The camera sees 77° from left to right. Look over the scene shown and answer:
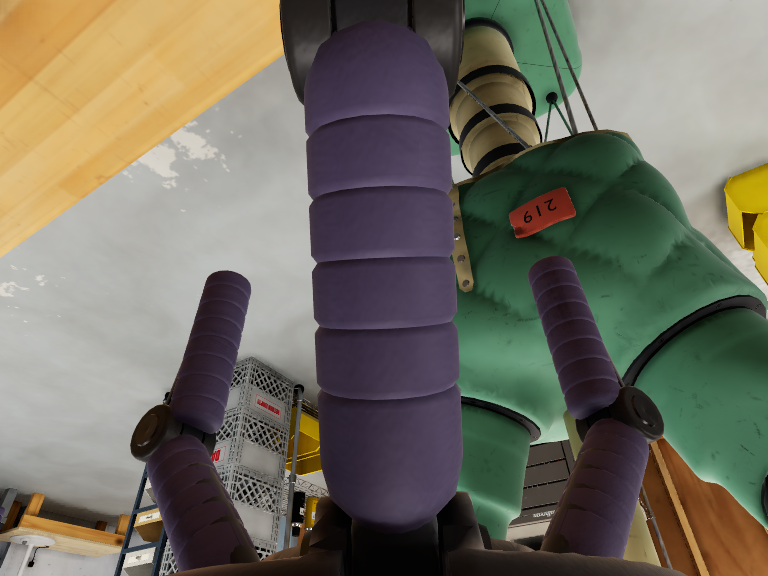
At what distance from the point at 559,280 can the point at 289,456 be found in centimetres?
287.7

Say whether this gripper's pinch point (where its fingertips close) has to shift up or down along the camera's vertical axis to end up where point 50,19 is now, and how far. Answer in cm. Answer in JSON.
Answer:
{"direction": "up", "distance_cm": 16.9}

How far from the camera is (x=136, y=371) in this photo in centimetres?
253.9

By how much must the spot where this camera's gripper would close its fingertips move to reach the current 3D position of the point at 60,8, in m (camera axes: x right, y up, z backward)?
(-0.228, 0.174, -0.212)

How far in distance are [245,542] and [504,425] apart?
472 millimetres

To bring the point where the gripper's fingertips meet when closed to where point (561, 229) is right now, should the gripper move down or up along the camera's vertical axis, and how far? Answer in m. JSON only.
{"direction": "up", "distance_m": 0.037}

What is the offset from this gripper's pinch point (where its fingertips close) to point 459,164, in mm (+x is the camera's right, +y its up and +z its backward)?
(246, 380, -1457)

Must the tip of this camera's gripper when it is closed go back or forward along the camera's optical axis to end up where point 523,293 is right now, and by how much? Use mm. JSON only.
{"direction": "forward", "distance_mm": 357}

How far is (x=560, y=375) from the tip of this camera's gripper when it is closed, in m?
0.065

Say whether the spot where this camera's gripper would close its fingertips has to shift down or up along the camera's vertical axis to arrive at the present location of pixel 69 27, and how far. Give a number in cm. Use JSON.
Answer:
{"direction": "up", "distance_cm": 16.6}

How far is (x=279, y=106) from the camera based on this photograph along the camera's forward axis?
1414 mm

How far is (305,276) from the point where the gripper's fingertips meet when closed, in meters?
1.891

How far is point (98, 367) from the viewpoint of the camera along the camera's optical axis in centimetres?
249.8

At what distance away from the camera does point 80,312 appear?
84.28 inches

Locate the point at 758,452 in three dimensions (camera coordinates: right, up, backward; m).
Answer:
(0.311, -0.137, -0.404)

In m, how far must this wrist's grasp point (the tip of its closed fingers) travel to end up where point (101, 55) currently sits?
0.355

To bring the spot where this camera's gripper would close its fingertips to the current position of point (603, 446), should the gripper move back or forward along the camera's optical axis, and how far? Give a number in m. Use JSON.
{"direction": "back", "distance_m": 0.022}

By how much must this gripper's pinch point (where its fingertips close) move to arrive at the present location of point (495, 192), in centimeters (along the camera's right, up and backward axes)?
(13.1, 9.0, -44.3)

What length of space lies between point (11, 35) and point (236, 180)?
1288 mm

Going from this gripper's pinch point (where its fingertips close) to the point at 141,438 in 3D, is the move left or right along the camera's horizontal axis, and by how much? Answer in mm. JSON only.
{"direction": "left", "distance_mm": 59}
